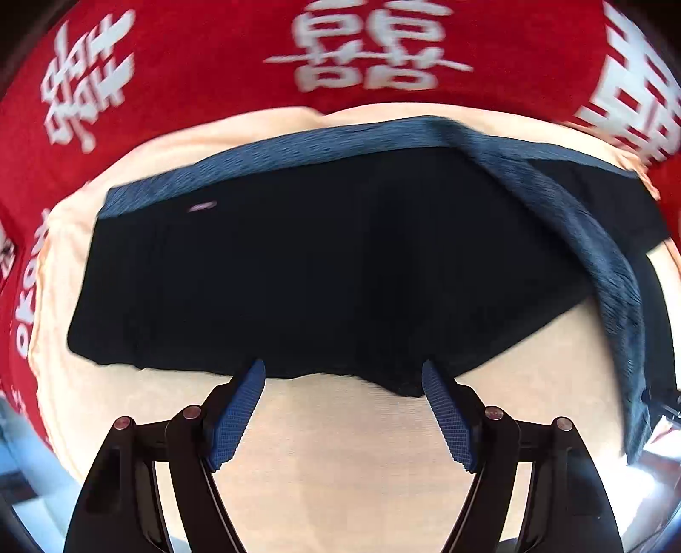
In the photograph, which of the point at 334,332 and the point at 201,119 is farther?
the point at 201,119

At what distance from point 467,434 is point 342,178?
18.2 centimetres

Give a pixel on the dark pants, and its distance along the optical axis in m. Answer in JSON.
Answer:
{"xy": [324, 272], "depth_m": 0.177}

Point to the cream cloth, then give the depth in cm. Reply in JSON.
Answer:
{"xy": [341, 447], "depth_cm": 16.1}

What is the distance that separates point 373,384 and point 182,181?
8.91 inches

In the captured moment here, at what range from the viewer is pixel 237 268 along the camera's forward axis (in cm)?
18.3

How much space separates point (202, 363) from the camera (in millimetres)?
166

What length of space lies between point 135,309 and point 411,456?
246 millimetres

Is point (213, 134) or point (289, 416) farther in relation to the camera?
point (213, 134)

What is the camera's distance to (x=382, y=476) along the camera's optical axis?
6.10 inches

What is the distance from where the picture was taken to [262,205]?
18.9 cm

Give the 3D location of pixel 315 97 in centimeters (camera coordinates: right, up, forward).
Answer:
(-2.9, 20.2, 22.0)

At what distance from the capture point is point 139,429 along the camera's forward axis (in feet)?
0.202

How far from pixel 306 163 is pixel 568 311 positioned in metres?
0.251

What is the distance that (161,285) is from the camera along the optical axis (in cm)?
17.9

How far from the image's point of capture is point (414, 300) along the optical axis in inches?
6.47

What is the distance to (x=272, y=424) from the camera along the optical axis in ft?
0.553

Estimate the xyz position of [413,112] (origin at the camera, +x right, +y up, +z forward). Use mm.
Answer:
(73, 184, 219)
